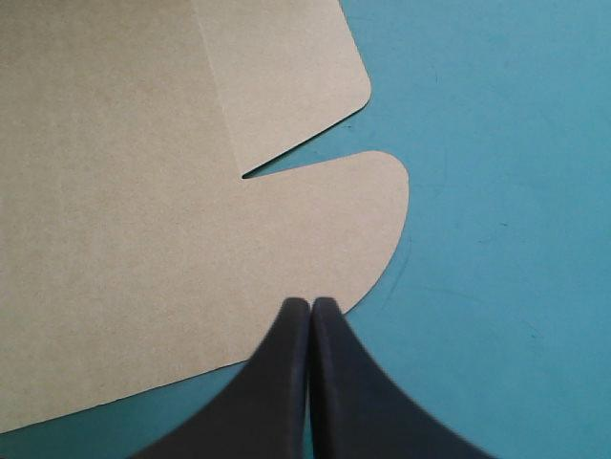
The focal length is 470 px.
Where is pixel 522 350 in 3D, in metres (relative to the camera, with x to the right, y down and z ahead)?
(0.118, 0.077, 0.256)

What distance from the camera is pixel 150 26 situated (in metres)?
0.32

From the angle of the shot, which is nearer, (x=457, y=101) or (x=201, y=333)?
(x=201, y=333)

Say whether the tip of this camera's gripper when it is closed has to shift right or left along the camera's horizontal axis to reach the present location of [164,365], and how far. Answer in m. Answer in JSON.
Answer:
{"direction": "left", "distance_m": 0.074}

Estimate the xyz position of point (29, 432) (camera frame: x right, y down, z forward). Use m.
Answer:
(-0.135, 0.110, 0.233)

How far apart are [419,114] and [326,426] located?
0.26 meters

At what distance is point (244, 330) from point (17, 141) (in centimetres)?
17.9

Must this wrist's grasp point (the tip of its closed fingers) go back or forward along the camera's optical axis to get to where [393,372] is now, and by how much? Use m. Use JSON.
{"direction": "forward", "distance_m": 0.127}

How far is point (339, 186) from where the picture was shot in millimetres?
285

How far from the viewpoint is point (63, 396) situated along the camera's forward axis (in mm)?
239

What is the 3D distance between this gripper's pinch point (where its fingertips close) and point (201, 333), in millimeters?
146

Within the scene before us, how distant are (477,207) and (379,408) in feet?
0.77

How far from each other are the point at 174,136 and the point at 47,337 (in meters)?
0.13

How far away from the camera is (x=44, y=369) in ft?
0.80

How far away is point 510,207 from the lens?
285 mm

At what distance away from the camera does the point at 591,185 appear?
29.2cm

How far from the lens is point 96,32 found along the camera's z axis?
31.7 centimetres

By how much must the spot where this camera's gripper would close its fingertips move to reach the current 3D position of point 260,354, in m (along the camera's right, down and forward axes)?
(-0.010, -0.004, -0.033)

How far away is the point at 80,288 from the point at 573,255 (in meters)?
0.28

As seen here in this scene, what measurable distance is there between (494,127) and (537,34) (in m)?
0.08

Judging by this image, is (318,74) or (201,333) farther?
(318,74)

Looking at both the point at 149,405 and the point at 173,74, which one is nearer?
the point at 149,405

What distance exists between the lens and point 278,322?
0.10m

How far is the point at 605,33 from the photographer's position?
1.094 ft

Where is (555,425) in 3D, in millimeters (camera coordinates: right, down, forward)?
(128, 111, 244)
